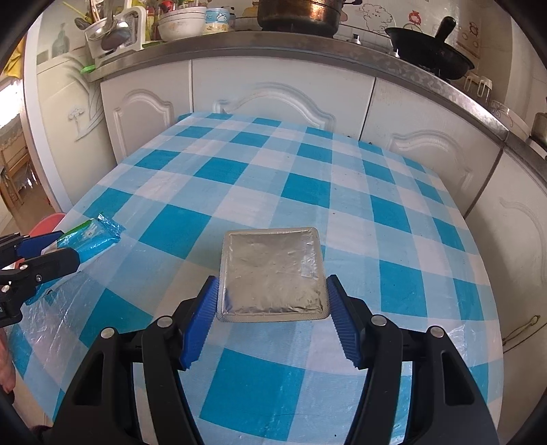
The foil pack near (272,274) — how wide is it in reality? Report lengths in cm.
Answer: approximately 6.1 centimeters
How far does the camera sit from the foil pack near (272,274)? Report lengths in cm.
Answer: approximately 11.9 centimeters
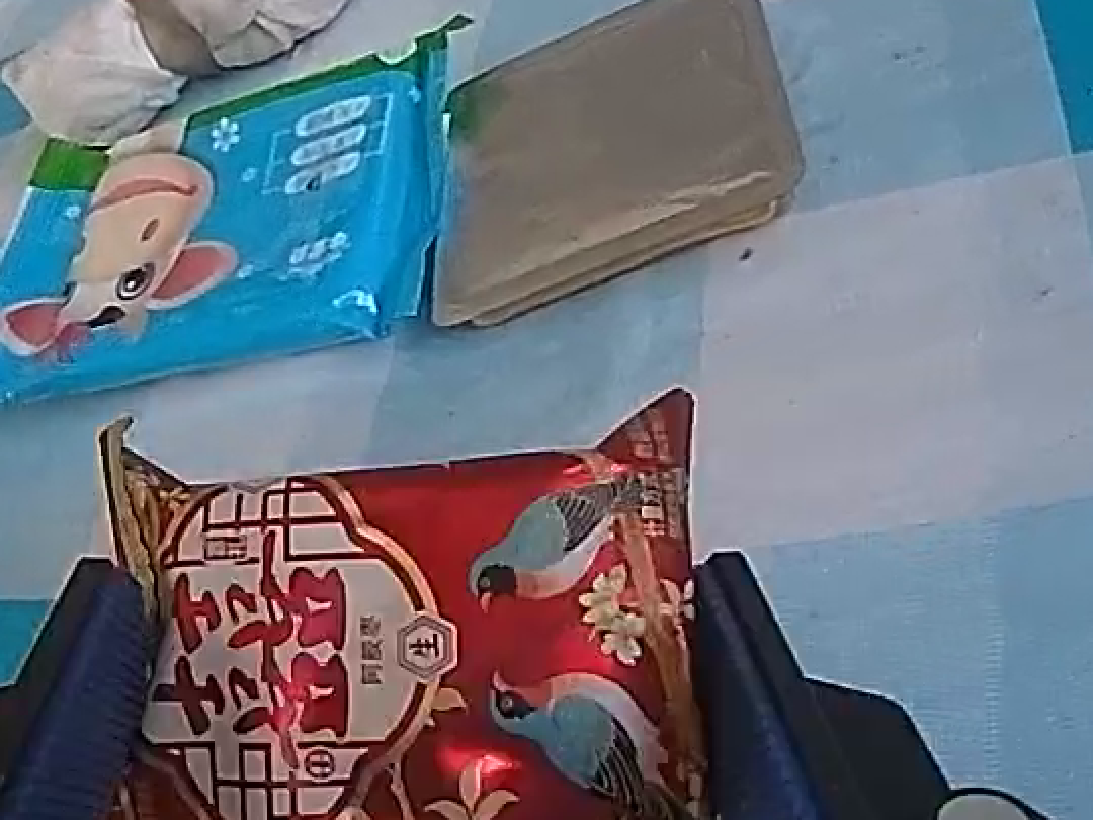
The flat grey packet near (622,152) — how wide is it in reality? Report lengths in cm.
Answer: approximately 6.1 centimeters
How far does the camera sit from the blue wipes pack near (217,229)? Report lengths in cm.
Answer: approximately 24.0 centimeters
